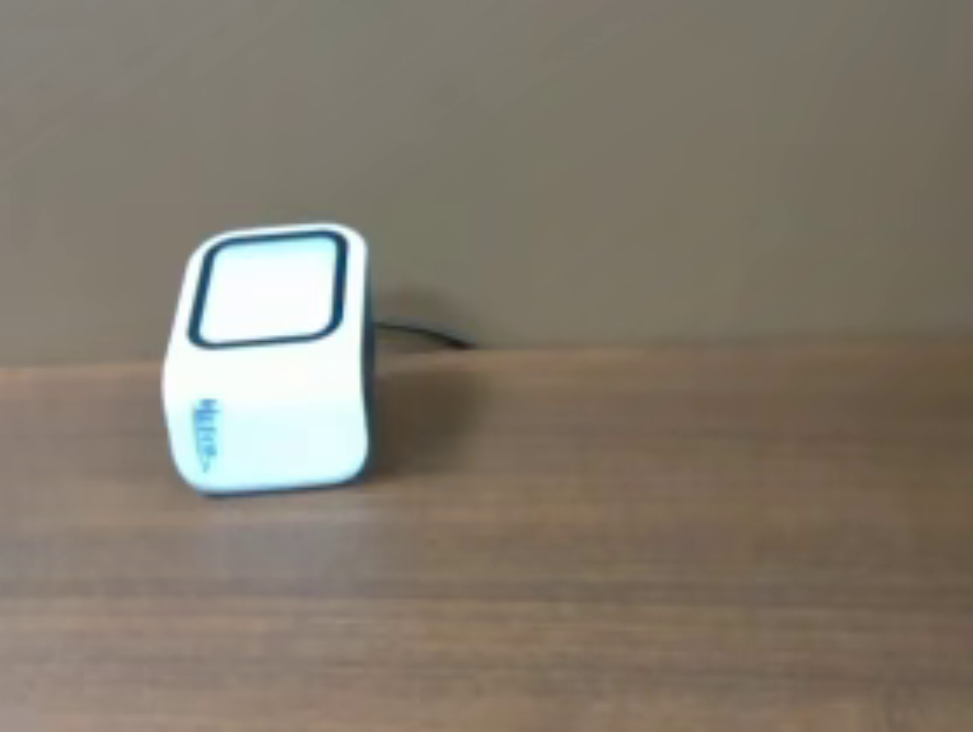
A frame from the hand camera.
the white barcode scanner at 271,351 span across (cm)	9.4
